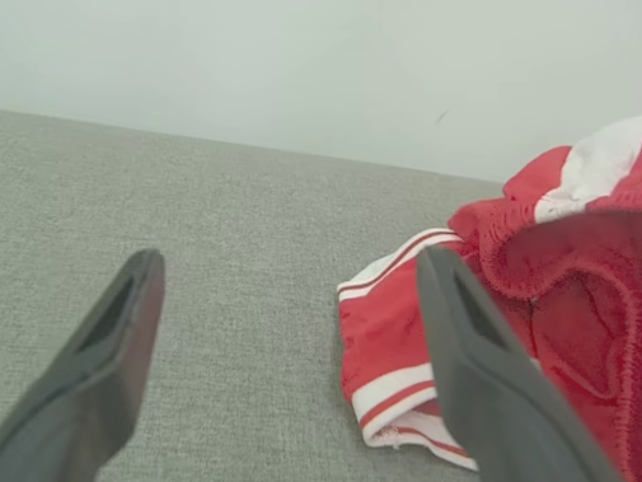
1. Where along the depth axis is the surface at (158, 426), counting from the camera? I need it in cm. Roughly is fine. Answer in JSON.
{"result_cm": 23}
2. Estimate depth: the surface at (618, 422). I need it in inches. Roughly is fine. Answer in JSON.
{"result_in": 10}
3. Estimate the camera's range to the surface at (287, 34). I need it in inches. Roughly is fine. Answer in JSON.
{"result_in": 25}
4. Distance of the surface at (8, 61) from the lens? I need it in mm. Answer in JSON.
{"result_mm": 612}
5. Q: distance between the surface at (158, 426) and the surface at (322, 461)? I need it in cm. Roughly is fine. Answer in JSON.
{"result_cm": 6}
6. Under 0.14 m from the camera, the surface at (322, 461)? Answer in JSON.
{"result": false}
